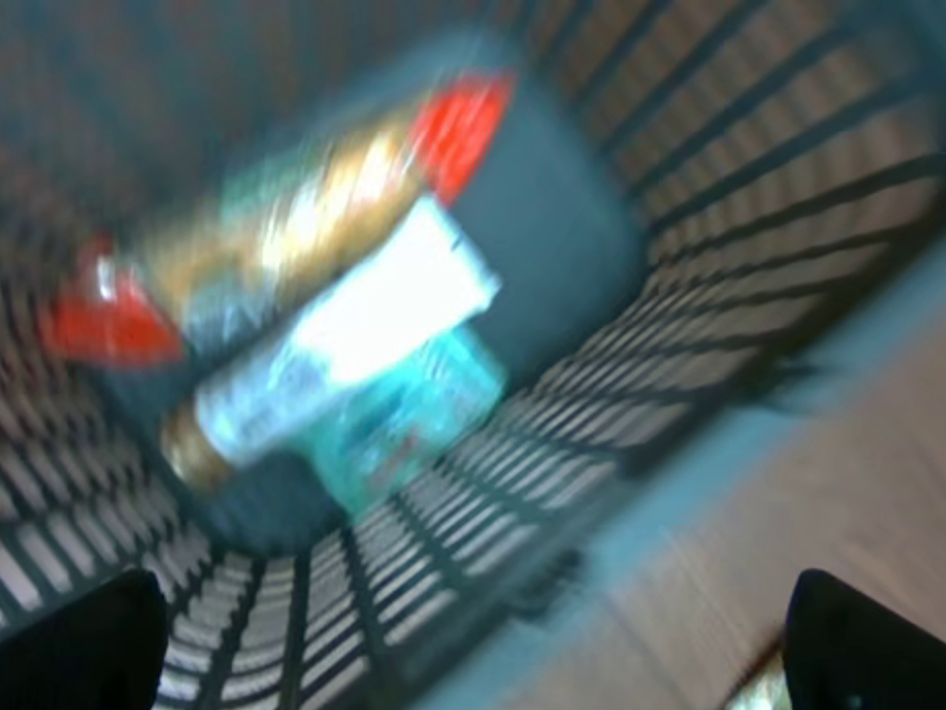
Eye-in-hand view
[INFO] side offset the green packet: 2 inches left
